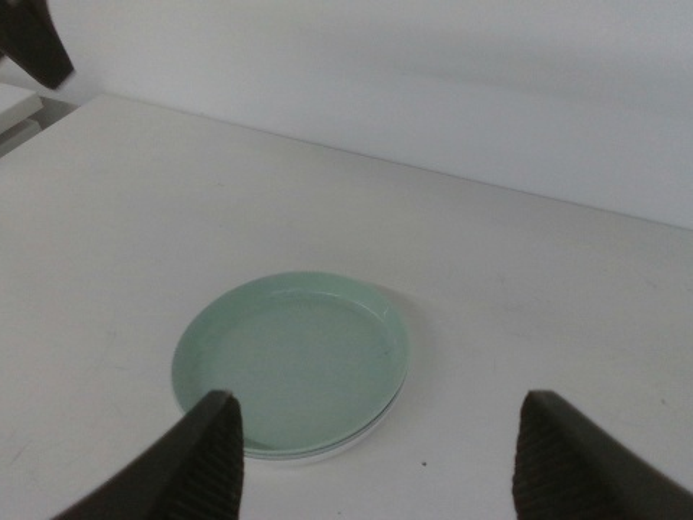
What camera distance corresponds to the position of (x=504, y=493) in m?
0.45

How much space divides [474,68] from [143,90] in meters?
0.48

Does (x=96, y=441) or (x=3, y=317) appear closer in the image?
(x=96, y=441)

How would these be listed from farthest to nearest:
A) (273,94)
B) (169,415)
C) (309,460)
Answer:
(273,94) → (169,415) → (309,460)

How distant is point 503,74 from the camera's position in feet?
2.04

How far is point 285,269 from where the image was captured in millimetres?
610

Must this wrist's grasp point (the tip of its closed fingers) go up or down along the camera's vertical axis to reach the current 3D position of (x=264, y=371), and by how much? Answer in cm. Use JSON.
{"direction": "down", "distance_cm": 5.8}

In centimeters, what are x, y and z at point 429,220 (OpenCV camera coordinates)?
(8.3, -4.0, 64.9)

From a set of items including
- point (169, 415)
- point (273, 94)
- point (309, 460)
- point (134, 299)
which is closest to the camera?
point (309, 460)

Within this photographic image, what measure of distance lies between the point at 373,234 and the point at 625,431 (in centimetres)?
28.1

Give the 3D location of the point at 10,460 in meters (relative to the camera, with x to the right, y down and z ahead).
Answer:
(-0.249, 0.148, 0.488)

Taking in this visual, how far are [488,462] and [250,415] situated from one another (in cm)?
17.8

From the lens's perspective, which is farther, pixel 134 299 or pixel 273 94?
pixel 273 94

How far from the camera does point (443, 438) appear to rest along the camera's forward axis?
477mm

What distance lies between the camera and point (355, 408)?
0.49m

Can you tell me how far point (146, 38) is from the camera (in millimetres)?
822

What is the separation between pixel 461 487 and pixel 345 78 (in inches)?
17.59

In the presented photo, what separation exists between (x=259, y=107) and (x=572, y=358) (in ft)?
1.58

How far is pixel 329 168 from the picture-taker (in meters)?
0.72

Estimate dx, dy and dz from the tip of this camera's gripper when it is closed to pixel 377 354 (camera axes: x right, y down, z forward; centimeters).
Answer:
(1.8, 4.5, 40.8)

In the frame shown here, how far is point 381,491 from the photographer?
17.76 inches

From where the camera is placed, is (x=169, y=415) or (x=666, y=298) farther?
(x=666, y=298)

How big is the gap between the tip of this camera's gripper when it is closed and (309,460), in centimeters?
36.7

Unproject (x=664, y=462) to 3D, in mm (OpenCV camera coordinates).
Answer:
(220, 140, 454)

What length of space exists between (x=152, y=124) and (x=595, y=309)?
0.56 metres

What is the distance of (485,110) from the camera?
0.65 m

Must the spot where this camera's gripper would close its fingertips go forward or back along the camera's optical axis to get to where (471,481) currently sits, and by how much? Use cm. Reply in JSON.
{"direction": "forward", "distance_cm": 33.4}
